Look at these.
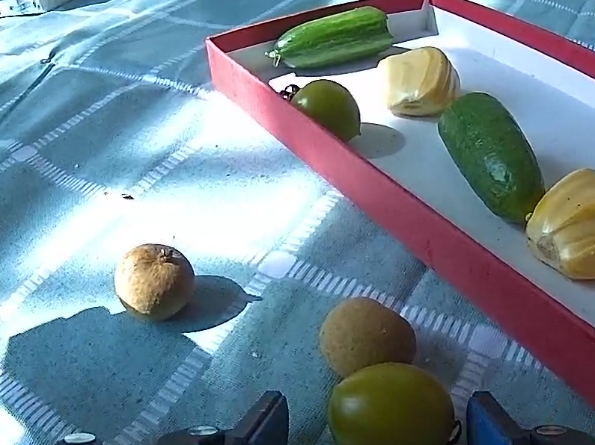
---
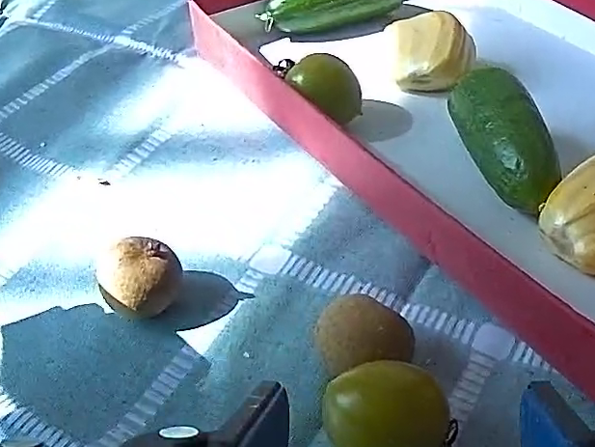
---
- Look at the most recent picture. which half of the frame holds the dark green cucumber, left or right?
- Right
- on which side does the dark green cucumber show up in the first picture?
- Right
